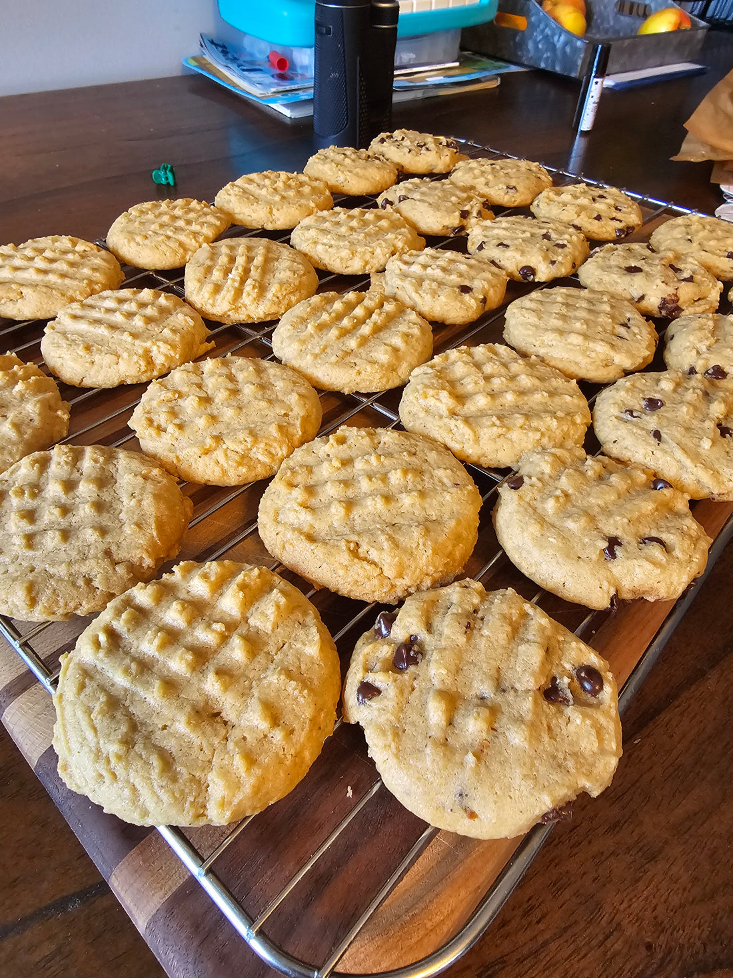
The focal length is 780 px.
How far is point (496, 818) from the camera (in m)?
0.190
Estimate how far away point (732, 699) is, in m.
0.235
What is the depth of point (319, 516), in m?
0.239
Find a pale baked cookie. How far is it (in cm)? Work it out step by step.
Position in the image: (196, 697)
Endpoints: (62, 776), (322, 625)
Span in pixels = sqrt((322 - 62)^2 + (776 - 625)^2) = 301 px
Actual span ≈ 7.8 cm
Depth = focal length * actual span / span in pixels = 780 * 7.8 / 301 = 20.2 cm
